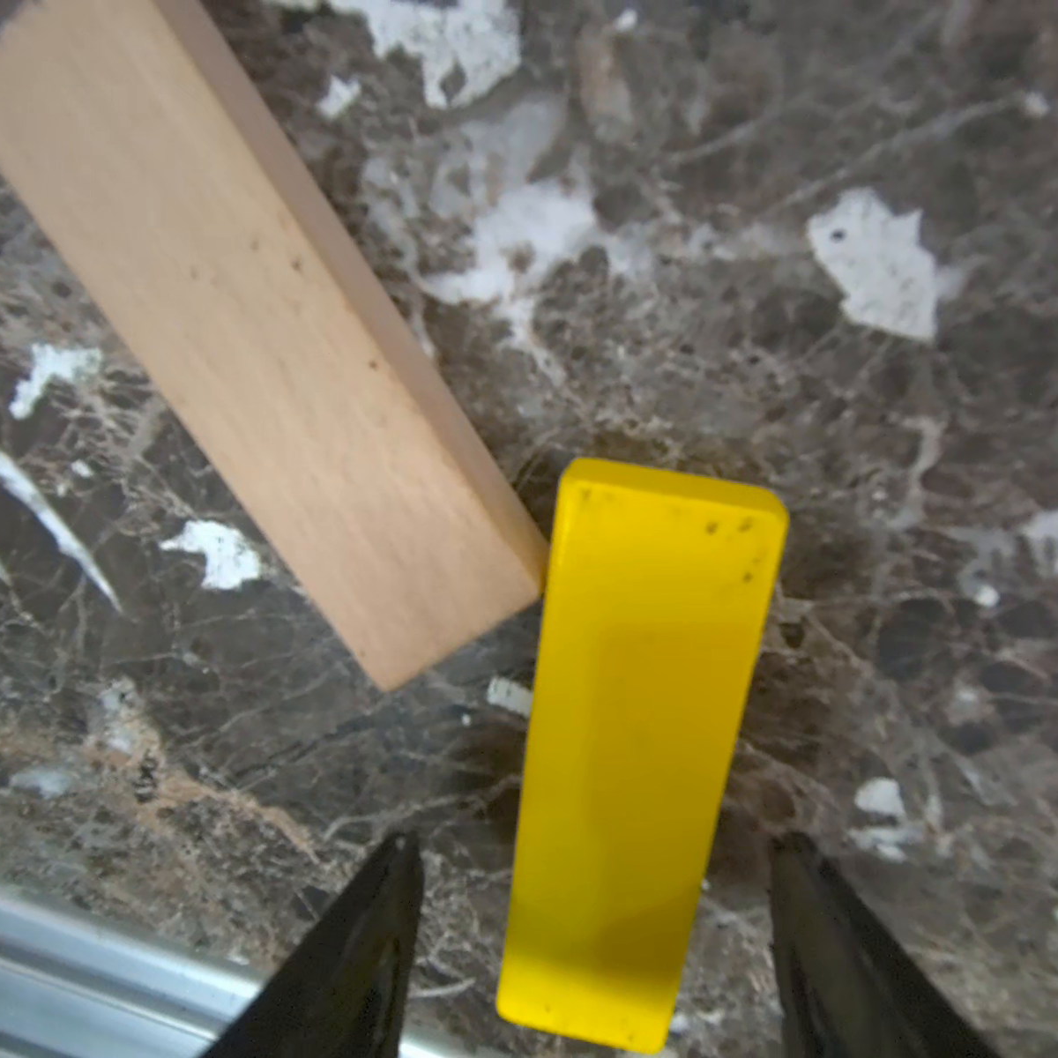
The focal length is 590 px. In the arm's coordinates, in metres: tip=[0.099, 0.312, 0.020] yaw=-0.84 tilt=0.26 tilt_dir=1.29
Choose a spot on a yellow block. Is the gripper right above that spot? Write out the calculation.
Yellow block: at (644, 733)
Going straight down, the gripper lands at: (595, 868)
Offset right in the image: about 0.007 m
Offset up in the image: about 0.024 m
Image right, in the arm's axes = (cos(yaw), sin(yaw)) = (cos(-0.84), sin(-0.84)) = (0.667, -0.745)
Image up, in the arm's axes = (-sin(yaw), cos(yaw)) = (0.745, 0.667)
Move = offset right * image right + offset up * image up = 0.007 * (0.667, -0.745) + 0.024 * (0.745, 0.667) = (0.023, 0.011) m
Goal = tip + move = (0.099, 0.312) + (0.023, 0.011) = (0.122, 0.323) m
Distance to move = sqrt(0.023^2 + 0.011^2) = 0.025 m
Lined up (within 0.02 m)? 0.025 >= 0.02, so no
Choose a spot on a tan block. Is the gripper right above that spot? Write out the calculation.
Tan block: at (237, 338)
Going straight down, the gripper lands at: (595, 868)
Offset right in the image: about -0.047 m
Offset up in the image: about 0.075 m
Image right, in the arm's axes = (cos(yaw), sin(yaw)) = (cos(-0.84), sin(-0.84)) = (0.667, -0.745)
Image up, in the arm's axes = (-sin(yaw), cos(yaw)) = (0.745, 0.667)
Move = offset right * image right + offset up * image up = -0.047 * (0.667, -0.745) + 0.075 * (0.745, 0.667) = (0.025, 0.085) m
Goal = tip + move = (0.099, 0.312) + (0.025, 0.085) = (0.124, 0.397) m
Distance to move = sqrt(0.025^2 + 0.085^2) = 0.089 m
Lined up (within 0.02 m)? 0.089 >= 0.02, so no
